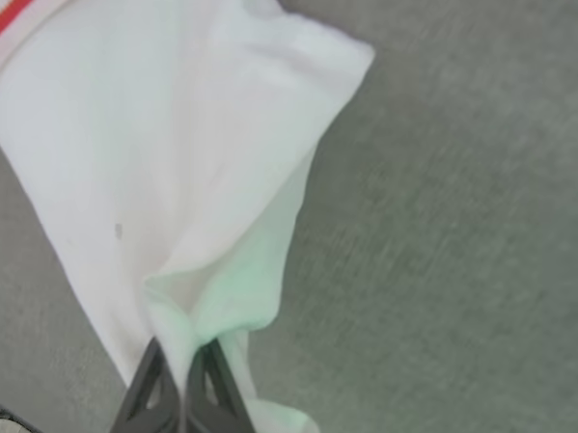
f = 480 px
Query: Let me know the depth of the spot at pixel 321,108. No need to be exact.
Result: 116 mm
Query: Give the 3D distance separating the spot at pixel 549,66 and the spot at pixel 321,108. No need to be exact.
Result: 52 mm
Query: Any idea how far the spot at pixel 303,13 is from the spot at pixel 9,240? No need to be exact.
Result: 117 mm
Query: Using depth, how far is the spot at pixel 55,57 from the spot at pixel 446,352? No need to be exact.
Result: 124 mm
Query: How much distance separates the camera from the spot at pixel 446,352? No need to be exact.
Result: 135 mm
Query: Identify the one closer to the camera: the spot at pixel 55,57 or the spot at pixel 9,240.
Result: the spot at pixel 55,57
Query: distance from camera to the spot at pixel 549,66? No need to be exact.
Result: 127 mm
